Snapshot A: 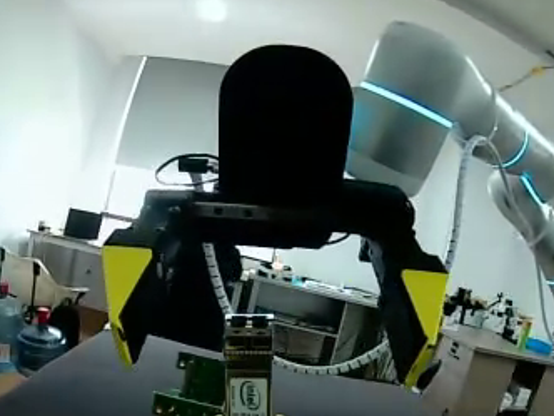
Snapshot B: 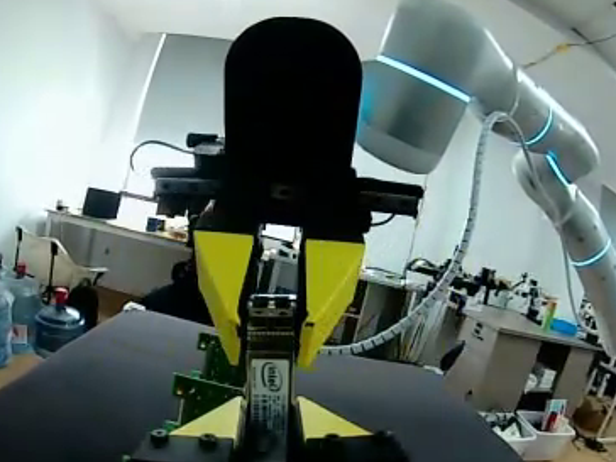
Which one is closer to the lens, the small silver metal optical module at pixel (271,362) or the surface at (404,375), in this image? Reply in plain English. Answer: That's the small silver metal optical module at pixel (271,362).
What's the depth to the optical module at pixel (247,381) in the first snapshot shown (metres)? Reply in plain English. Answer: Around 0.09 meters.
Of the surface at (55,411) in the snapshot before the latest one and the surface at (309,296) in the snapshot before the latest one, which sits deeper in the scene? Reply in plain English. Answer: The surface at (309,296) in the snapshot before the latest one, it's more distant.
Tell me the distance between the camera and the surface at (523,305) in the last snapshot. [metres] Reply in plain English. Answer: That's 2.68 meters.
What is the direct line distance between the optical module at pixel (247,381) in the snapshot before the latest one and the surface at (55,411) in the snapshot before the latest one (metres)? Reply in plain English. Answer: 0.36 meters
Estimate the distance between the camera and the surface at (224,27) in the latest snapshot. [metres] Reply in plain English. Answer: 2.75 meters or so.
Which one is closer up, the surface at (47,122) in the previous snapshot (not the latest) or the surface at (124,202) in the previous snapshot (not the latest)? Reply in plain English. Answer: The surface at (47,122) in the previous snapshot (not the latest) is the nearer one.
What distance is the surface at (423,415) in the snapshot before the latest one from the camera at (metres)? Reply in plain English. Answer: The surface at (423,415) in the snapshot before the latest one sits about 0.53 meters away.
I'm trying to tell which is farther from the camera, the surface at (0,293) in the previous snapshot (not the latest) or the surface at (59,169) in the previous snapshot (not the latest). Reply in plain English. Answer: The surface at (59,169) in the previous snapshot (not the latest), it's more distant.
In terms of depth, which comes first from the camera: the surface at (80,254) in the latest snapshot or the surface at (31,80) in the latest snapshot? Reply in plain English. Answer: The surface at (31,80) in the latest snapshot is nearer the lens.
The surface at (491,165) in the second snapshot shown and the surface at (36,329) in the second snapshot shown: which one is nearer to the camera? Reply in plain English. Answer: It's the surface at (36,329) in the second snapshot shown.
